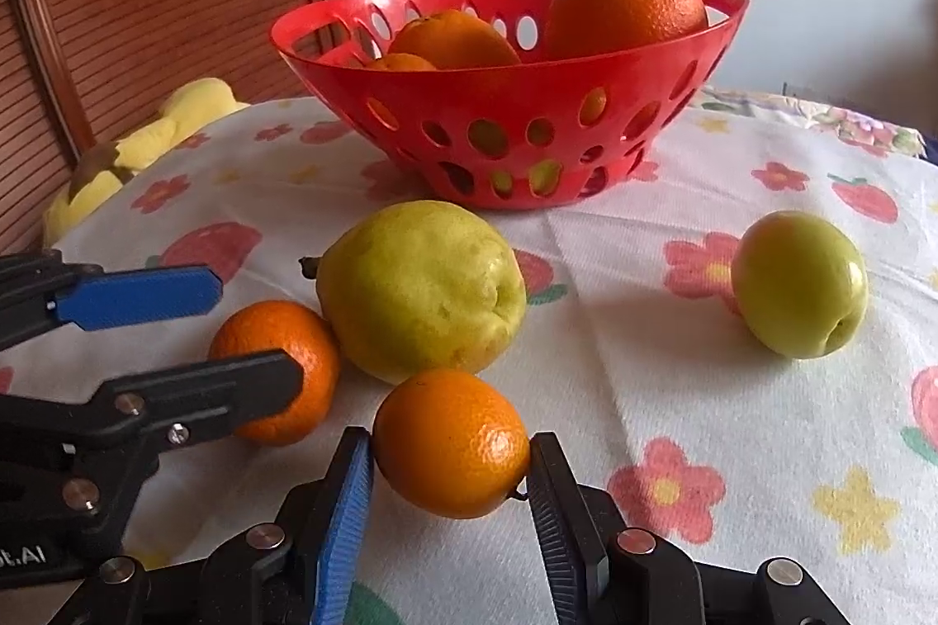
As the camera sees it, on which side, left or right, is the small green apple near (798,275) free to be touched without a sideways swipe also catching the smaller orange near (450,439)?
=> Right
Horizontally in the camera view, the space between the smaller orange near (450,439) and the small green apple near (798,275) lies on which side of the small green apple near (798,275), left or right?
=> Left
